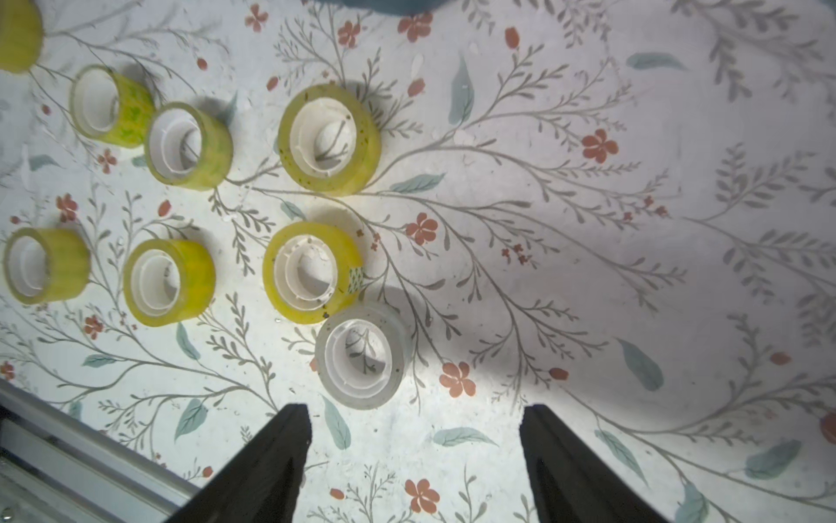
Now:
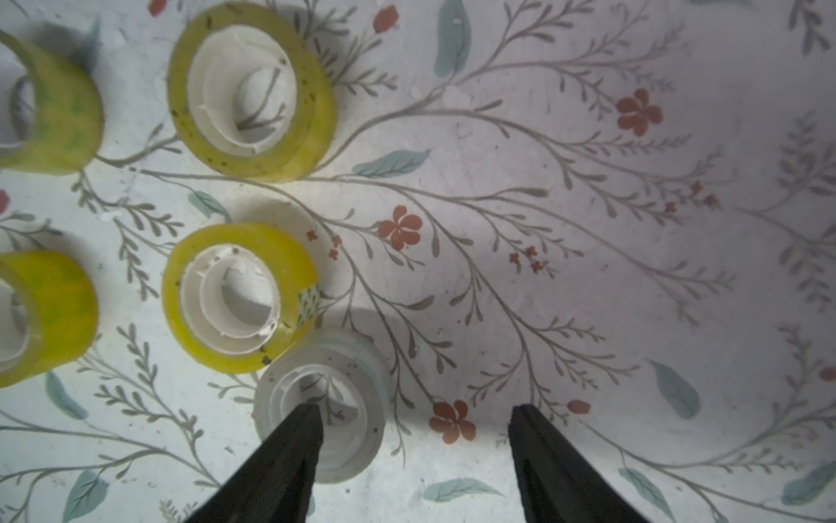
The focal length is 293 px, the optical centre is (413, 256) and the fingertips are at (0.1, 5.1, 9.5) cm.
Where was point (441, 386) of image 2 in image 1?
[448, 350]
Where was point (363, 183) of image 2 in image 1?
[397, 196]
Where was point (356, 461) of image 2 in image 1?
[383, 393]
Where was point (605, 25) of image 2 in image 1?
[571, 86]
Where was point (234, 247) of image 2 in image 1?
[310, 237]
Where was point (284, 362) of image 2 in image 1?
[337, 317]
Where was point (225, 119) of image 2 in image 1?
[309, 154]
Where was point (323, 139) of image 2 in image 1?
[371, 166]
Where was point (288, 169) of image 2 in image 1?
[347, 187]
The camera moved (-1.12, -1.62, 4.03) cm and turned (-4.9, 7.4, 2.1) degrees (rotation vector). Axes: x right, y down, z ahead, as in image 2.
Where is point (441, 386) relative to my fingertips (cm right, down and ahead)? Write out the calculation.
Match in image 1: (448, 350)
Lens distortion: small
Without the rotation = (448, 350) rotated by (4.9, -7.4, -2.1) degrees = (412, 322)
Disparity in y = 322 − 386 = -64 px
Pixels from centre = 322 − 256 = 66 px
Depth = (focal length × move down − pixels from centre × move ahead) / disparity = (293 × (-1.62) − 66 × 4.03) / (-64) = (-474.66 − 265.98) / (-64) = -740.64 / (-64) = 11.6 cm
Right of the camera ≈ 1.1 cm
Down from the camera ≈ 4.8 cm
From the fingertips = (right, down, depth) − fingertips = (1.1, 4.8, 11.6) − (0.1, 5.1, 9.5) = (1.0, -0.3, 2.1) cm
Between the fingers? no
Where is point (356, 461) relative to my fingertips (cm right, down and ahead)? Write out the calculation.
Match in image 1: (383, 393)
Lens distortion: small
Without the rotation = (383, 393) rotated by (4.9, -7.4, -2.1) degrees = (350, 368)
Disparity in y = 368 − 461 = -93 px
Pixels from centre = 368 − 256 = 112 px
Depth = (focal length × move down − pixels from centre × move ahead) / disparity = (293 × (-1.62) − 112 × 4.03) / (-93) = (-474.66 − 451.36) / (-93) = -926.02 / (-93) = 10.0 cm
Right of the camera ≈ -1.9 cm
Down from the camera ≈ 6.5 cm
From the fingertips = (right, down, depth) − fingertips = (-1.9, 6.5, 10.0) − (0.1, 5.1, 9.5) = (-2.0, 1.4, 0.5) cm
Between the fingers? maybe
